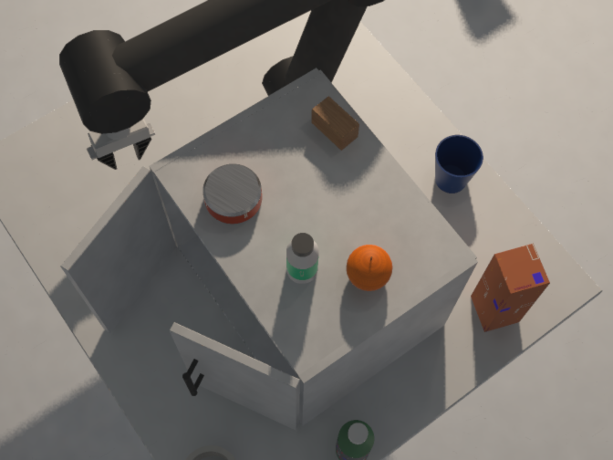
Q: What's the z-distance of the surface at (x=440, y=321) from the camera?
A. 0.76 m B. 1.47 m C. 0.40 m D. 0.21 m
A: B
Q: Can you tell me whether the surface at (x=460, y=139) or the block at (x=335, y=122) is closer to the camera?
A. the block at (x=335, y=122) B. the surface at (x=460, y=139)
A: A
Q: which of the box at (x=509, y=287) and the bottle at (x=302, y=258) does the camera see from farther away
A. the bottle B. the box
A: B
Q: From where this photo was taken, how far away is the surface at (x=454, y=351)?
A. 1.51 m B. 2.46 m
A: A
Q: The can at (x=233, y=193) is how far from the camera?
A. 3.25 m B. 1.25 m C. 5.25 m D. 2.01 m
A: B
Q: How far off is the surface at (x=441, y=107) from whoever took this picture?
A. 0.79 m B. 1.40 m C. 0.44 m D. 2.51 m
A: D
